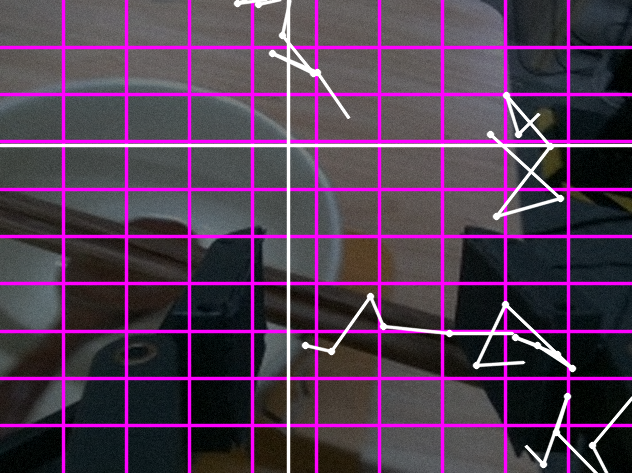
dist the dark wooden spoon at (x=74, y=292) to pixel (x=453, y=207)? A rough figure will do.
18 centimeters
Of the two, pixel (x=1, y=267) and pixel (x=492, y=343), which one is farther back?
pixel (x=1, y=267)
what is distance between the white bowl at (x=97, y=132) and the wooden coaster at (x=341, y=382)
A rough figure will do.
12 centimeters
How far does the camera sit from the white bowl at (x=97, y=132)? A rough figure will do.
17 centimeters
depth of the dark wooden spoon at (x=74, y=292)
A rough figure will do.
14 centimeters
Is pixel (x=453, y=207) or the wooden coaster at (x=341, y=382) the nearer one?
the wooden coaster at (x=341, y=382)
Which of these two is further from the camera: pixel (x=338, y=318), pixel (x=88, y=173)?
pixel (x=88, y=173)
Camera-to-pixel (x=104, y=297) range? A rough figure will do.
14 centimeters
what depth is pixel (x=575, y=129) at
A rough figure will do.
129 centimeters
